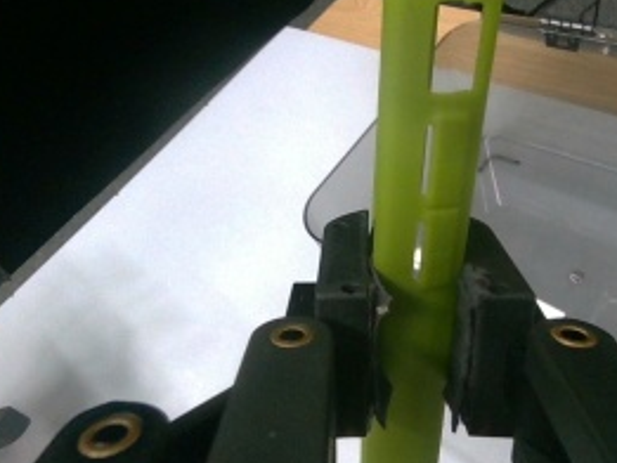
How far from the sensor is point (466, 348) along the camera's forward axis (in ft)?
0.26

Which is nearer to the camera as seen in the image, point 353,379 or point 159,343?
point 353,379

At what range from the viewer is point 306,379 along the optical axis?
0.06 metres

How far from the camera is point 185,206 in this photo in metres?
0.46

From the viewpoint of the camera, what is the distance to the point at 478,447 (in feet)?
0.86

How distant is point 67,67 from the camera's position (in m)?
0.72

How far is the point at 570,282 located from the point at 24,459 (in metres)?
0.38

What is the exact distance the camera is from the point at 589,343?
2.66 inches

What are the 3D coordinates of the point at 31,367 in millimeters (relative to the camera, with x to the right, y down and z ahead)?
(-215, 106, 420)

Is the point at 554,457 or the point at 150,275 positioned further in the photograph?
the point at 150,275

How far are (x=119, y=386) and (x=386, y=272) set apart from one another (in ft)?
1.12

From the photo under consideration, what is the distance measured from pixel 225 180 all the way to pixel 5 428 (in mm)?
254

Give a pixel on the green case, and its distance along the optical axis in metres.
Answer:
[431,159], 0.078 metres

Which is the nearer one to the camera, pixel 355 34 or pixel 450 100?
pixel 450 100

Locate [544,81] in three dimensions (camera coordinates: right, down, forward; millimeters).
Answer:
(182, -116, 381)

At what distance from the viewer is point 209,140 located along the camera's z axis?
1.627 ft

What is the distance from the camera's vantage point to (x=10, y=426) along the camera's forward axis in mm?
255

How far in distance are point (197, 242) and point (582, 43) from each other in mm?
308
